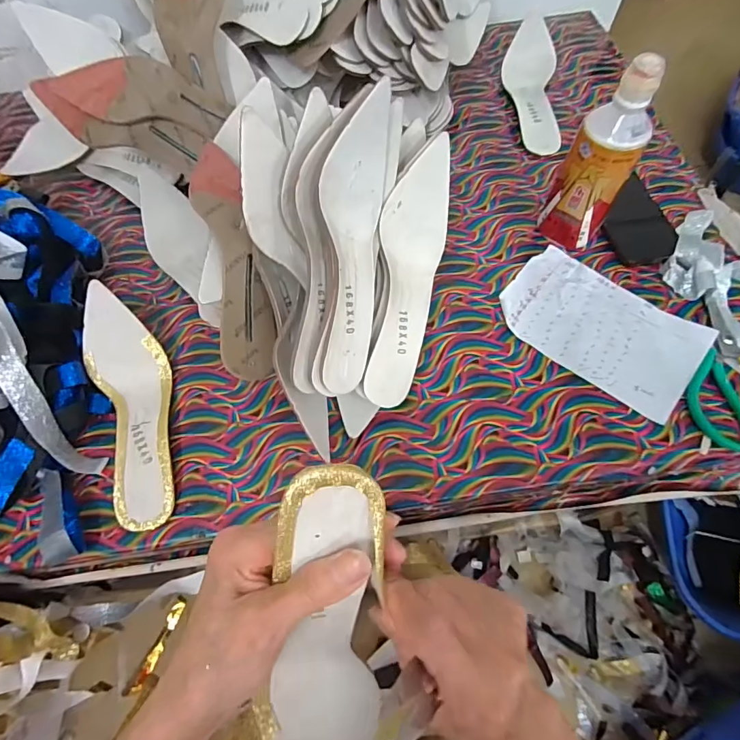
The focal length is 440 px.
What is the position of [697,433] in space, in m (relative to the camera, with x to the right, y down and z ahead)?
(0.323, 0.062, 0.446)

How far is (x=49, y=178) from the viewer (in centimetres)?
63.8

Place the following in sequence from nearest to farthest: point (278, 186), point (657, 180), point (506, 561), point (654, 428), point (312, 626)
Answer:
point (312, 626)
point (278, 186)
point (654, 428)
point (657, 180)
point (506, 561)

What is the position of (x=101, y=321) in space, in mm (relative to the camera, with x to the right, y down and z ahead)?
(-288, -52, 465)

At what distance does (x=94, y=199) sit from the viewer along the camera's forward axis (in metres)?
0.617

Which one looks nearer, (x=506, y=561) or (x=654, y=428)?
(x=654, y=428)

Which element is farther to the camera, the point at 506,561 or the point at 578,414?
the point at 506,561

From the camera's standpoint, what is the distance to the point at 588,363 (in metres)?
0.483

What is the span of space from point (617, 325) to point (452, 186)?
0.277 m

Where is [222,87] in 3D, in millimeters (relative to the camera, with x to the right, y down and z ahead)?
(-185, -352, 542)

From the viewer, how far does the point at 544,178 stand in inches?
23.51

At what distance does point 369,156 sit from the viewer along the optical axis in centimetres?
38.0

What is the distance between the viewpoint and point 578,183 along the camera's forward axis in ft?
1.556

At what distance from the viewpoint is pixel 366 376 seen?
0.421 m

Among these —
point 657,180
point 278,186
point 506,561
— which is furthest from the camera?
point 506,561

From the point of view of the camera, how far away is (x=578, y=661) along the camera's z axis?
0.939 metres

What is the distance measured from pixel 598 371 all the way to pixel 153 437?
1.537ft

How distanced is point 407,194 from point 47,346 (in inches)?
15.50

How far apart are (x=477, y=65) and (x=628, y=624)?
1149mm

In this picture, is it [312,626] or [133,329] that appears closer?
[312,626]

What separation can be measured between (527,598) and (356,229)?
92.3cm

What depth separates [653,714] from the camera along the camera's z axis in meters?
0.920

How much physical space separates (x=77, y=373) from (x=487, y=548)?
3.017ft
